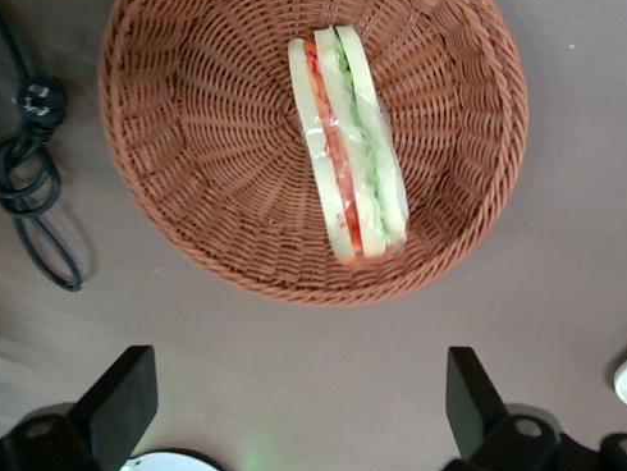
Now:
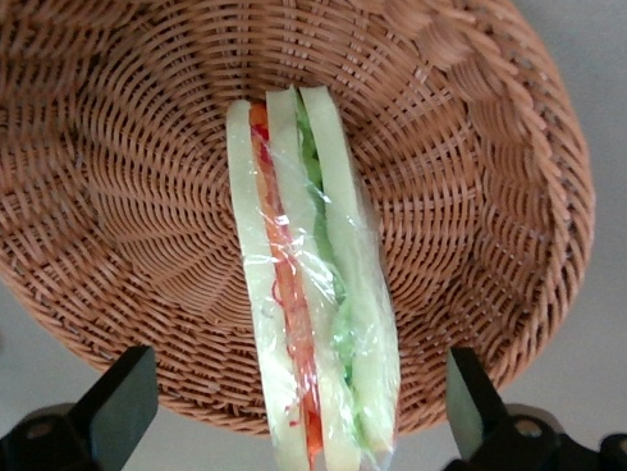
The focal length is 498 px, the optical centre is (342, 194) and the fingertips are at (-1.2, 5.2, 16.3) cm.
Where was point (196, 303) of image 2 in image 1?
[256, 209]
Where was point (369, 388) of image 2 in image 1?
[389, 202]
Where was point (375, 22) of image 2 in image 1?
out of view
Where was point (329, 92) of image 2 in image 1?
[354, 29]
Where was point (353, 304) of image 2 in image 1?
[376, 152]
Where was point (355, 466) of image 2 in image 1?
[382, 248]
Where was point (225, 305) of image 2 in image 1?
[278, 207]
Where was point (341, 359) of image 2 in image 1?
[370, 182]
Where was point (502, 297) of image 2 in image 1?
[476, 173]
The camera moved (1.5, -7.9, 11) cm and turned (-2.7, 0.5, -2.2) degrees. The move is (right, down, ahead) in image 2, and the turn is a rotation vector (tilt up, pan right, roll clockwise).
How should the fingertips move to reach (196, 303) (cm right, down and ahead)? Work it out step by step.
Match in image 1: (256, 209)
Lens distortion: small
Corrected for the turn = (256, 209) rotated by (2.7, -0.5, 2.2) degrees = (251, 182)
Shift in y = 182 − 303 = -121 px
Pixels from centre = 182 − 194 = -12 px
Depth = (focal length × move down − pixels from centre × move ahead) / shift = (498 × (-7.9) − (-12) × 11) / (-121) = (-3934.2 − (-132)) / (-121) = -3802.2 / (-121) = 31.4 cm
Right of the camera = (x − centre x) × depth / focal length = (196 − 342) × 31.4 / 498 = -9.2 cm
Down from the camera = (y − centre y) × depth / focal length = (303 − 194) × 31.4 / 498 = 6.9 cm
From the fingertips = (right, down, depth) − fingertips = (-9.2, 6.9, 31.4) − (-1.2, 5.2, 16.3) = (-8.0, 1.7, 15.1) cm
Is that point where the fingertips would close? no
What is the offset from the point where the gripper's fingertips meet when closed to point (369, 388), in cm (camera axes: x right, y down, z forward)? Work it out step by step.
Match in image 1: (389, 202)
Lens distortion: small
Corrected for the turn = (389, 202) rotated by (2.7, -0.5, 2.2) degrees = (385, 180)
Shift in y = 180 − 388 = -208 px
Pixels from centre = 180 − 194 = -14 px
Depth = (focal length × move down − pixels from centre × move ahead) / shift = (498 × (-7.9) − (-14) × 11) / (-208) = (-3934.2 − (-154)) / (-208) = -3780.2 / (-208) = 18.2 cm
Right of the camera = (x − centre x) × depth / focal length = (369 − 342) × 18.2 / 498 = 1.0 cm
Down from the camera = (y − centre y) × depth / focal length = (388 − 194) × 18.2 / 498 = 7.1 cm
From the fingertips = (right, down, depth) − fingertips = (1.0, 7.1, 18.2) − (-1.2, 5.2, 16.3) = (2.2, 1.9, 1.9) cm
Is that point where the fingertips would close? no
